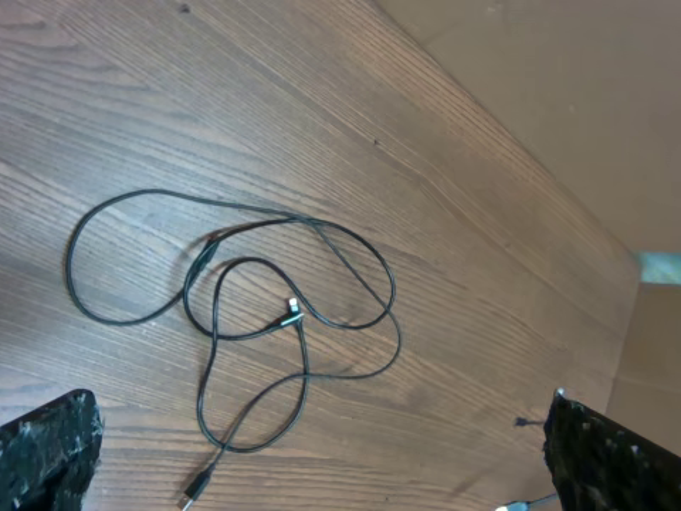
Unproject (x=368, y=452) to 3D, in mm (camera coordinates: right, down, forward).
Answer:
(36, 258, 604)

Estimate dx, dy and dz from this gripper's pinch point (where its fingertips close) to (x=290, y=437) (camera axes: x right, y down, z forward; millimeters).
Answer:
(-56, 180, 442)

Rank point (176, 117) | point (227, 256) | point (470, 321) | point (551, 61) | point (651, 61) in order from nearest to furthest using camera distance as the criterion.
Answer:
1. point (176, 117)
2. point (227, 256)
3. point (651, 61)
4. point (551, 61)
5. point (470, 321)

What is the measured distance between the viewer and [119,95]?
421 millimetres

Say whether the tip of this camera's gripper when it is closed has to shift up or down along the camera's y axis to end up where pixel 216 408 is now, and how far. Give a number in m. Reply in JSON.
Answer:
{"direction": "down", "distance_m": 0.128}

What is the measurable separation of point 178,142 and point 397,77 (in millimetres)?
306

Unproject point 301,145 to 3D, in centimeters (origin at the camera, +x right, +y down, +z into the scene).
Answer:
(-4.5, -12.6, 53.0)

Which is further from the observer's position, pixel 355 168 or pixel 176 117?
pixel 355 168

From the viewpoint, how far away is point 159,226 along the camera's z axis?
0.445m

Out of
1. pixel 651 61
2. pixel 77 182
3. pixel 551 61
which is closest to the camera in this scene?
pixel 77 182

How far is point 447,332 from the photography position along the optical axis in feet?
2.219

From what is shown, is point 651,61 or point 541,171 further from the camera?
point 541,171

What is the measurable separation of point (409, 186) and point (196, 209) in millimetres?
290

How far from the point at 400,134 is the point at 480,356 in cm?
36.3

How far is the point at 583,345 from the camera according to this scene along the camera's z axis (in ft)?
2.911

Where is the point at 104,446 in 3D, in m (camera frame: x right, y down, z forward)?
(-0.222, 0.179, 0.425)

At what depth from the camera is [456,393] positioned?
0.694 meters

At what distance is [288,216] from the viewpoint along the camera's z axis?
0.524 m

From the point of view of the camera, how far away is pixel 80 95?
1.320 ft

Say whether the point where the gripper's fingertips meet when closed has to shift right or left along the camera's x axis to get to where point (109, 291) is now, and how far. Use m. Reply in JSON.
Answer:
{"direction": "left", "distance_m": 0.212}

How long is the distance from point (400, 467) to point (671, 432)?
0.572 m

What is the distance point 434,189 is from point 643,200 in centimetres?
40.0

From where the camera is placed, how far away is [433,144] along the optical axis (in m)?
0.645

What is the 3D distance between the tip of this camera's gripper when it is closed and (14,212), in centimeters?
39.9

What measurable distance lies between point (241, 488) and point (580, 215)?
73.9cm

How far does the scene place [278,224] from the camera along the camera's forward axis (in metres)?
0.517

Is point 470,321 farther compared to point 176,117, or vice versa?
point 470,321
